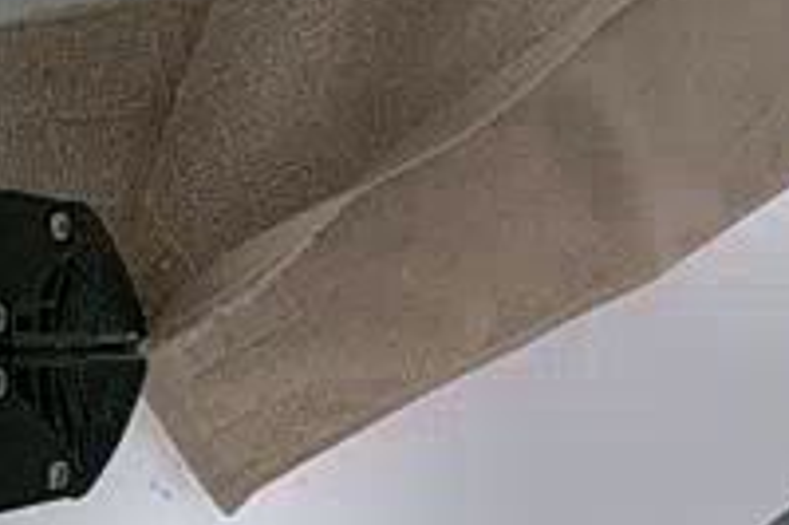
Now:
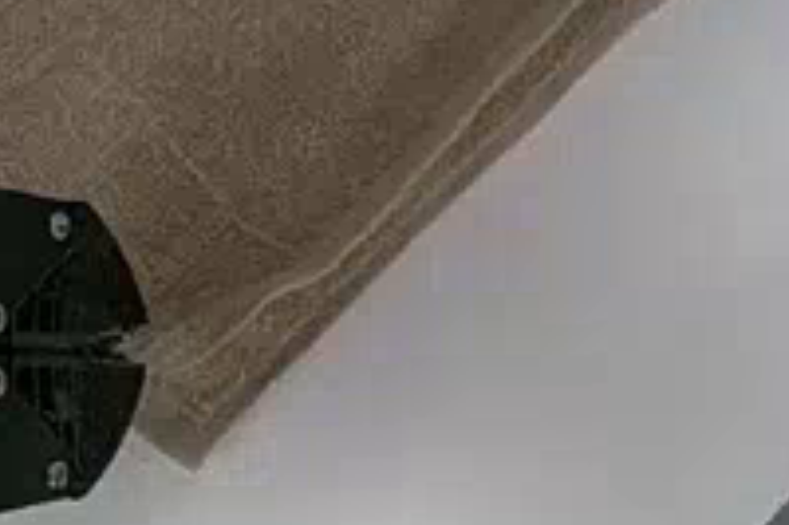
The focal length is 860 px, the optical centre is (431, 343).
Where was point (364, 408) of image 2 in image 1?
[445, 519]
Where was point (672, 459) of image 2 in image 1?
out of view
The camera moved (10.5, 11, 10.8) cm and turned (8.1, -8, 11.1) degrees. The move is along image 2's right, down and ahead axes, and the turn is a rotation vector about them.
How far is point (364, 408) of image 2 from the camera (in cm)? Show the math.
In image 1: (445, 519)
Lens distortion: small
Without the rotation = (445, 519) rotated by (-8.1, 8, -11.1) degrees = (617, 635)
Disparity in x = 617 - 364 = 253 px
Pixels from centre = 617 - 431 = 186 px
Depth = (focal length · move right - pixels from centre · move ahead) / disparity = (860 · 10.5 - 186 · 10.8) / 253 = (9030 - 2008.8) / 253 = 7021.2 / 253 = 27.8 cm
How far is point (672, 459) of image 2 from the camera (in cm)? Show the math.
In image 1: out of view, so can't triangulate
Estimated depth ≈ 32.2 cm
